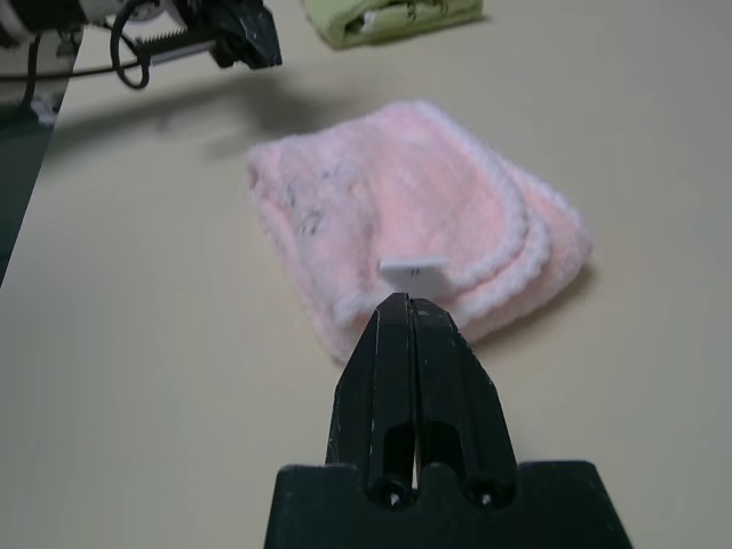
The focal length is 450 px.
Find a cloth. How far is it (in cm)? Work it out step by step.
Pixel: (347, 23)
Edges: (312, 24), (454, 24)
Size in pixels = 454 - 312 = 142 px
True size ≈ 15.5 cm
Depth = focal length × true size / size in pixels = 450 × 15.5 / 142 = 49.1 cm
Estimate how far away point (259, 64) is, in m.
0.280
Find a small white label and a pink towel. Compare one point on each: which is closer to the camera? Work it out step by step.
Small white label: pixel (418, 277), depth ≈ 18.5 cm
Pink towel: pixel (395, 183), depth ≈ 22.9 cm
Depths: 18.5 < 22.9
Closer to the camera: small white label
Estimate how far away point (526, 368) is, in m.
0.184
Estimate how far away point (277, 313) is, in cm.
21.8
